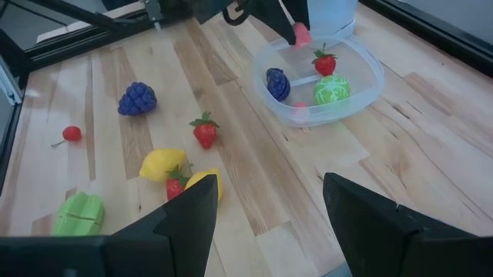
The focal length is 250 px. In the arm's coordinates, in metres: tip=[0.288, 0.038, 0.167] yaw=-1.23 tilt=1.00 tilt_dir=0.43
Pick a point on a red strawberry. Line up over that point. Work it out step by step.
Red strawberry: pixel (204, 131)
Where the gripper would land: (281, 264)
Offset right in the picture ≈ -0.093 m
Offset up in the picture ≈ 0.166 m
Picture right, in the arm's axes = (cos(yaw), sin(yaw)) = (cos(-1.23), sin(-1.23)) = (0.334, -0.942)
Picture up, in the arm's axes = (-sin(yaw), cos(yaw)) = (0.942, 0.334)
Move = offset right * picture right + offset up * picture up = -0.093 * (0.334, -0.942) + 0.166 * (0.942, 0.334) = (0.125, 0.143) m
New position = tip + move = (0.288, 0.038) + (0.125, 0.143) = (0.413, 0.181) m
Length of the move = sqrt(0.125^2 + 0.143^2) = 0.190 m
Lined up already (within 0.02 m)? 0.190 >= 0.02, so no
